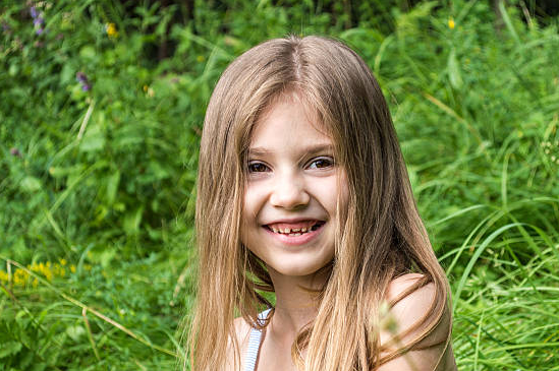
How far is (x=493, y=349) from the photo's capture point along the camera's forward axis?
1868mm

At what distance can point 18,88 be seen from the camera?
3.73m

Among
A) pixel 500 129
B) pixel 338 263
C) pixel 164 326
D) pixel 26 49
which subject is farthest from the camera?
pixel 26 49

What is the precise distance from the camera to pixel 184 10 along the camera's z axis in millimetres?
4546

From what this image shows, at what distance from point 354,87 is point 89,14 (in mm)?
3875

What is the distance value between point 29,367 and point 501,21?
3.12 meters

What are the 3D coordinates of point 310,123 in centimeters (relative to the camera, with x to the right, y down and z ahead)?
(6, -12, 145)

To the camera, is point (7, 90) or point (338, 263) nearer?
point (338, 263)

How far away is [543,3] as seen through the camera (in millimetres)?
5319

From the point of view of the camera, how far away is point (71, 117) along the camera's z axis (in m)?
3.85

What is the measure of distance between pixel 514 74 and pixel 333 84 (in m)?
1.84

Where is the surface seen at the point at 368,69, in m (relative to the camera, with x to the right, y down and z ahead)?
(0.19, -0.25, 1.58)

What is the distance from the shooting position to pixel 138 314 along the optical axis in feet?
8.15

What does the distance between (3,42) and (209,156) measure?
260 centimetres

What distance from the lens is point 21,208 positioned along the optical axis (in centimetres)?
339

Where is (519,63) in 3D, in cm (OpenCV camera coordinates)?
(107, -54, 330)

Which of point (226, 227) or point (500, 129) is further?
point (500, 129)

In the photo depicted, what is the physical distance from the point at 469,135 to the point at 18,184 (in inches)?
81.7

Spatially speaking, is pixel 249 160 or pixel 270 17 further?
pixel 270 17

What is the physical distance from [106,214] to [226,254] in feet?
6.28

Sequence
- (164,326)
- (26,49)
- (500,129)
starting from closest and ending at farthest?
(164,326)
(500,129)
(26,49)

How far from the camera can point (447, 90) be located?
3.19 metres

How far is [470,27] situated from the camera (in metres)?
3.27
